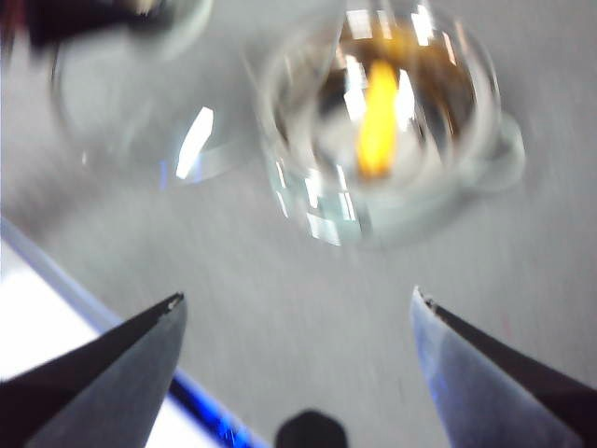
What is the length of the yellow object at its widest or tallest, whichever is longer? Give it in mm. about 138 mm
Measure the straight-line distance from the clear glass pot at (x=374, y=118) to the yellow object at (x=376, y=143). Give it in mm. about 31 mm
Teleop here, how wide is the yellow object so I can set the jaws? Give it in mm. about 37 mm
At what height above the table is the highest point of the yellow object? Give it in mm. about 72 mm
